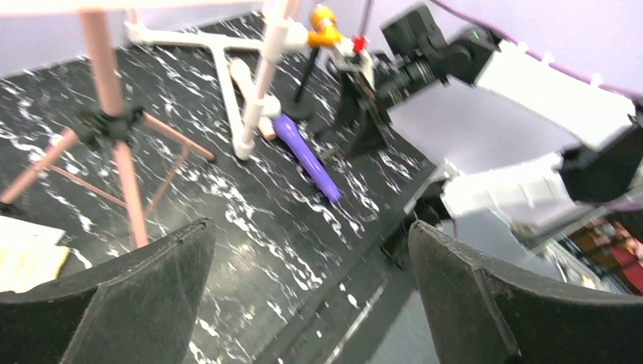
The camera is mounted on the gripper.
I'd like the distance from the camera to the surface at (x=286, y=140).
Answer: 73.9 centimetres
how far away is the surface at (x=268, y=20) from the camera in this shot
Answer: 44.8 centimetres
Say how far the surface at (x=268, y=20) is from the surface at (x=324, y=163).
Answer: 37.7 centimetres
What is the depth value of the surface at (x=561, y=161)?
Answer: 47.7 centimetres
quick q: the surface at (x=324, y=163) under 31 centimetres from the cam?
Answer: no
need distance the surface at (x=286, y=140) to the surface at (x=561, y=161)
Answer: 50.5 centimetres
ok so the surface at (x=139, y=204) and the surface at (x=154, y=115), which one is further away from the camera in this shot
Answer: the surface at (x=154, y=115)
